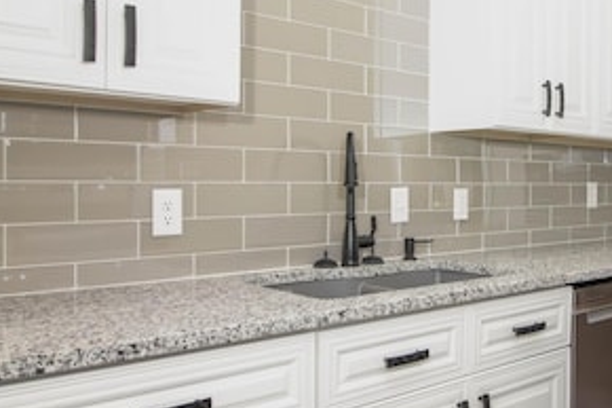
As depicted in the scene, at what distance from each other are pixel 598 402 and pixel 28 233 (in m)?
1.69

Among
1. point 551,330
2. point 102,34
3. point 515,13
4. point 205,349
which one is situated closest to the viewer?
point 205,349

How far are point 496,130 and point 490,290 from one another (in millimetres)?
804

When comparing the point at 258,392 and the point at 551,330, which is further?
the point at 551,330

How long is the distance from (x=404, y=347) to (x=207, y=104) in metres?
0.77

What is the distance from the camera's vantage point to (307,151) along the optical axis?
216 centimetres

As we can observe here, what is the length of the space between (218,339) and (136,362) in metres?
0.15

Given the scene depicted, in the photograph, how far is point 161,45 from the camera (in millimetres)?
1630

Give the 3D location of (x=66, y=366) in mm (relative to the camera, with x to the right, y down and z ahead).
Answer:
(-372, 261, 1166)

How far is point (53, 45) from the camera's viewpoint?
151cm

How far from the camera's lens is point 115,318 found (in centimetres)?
145

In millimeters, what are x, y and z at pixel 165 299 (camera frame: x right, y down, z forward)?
(-320, 227, 1686)

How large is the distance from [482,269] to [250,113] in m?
0.89

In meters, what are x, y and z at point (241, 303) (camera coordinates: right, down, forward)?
(-0.14, 0.23, 1.59)

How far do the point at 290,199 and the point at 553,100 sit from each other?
1055mm

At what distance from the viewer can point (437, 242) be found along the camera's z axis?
2.47 meters

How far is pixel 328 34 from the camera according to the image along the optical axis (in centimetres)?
221

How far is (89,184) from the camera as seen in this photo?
1.83 m

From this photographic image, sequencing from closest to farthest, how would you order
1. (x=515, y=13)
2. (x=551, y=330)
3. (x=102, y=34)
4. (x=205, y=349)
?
(x=205, y=349) → (x=102, y=34) → (x=551, y=330) → (x=515, y=13)

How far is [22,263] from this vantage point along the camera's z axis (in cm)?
175

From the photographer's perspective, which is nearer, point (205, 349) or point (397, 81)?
point (205, 349)

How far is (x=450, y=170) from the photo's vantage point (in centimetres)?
252
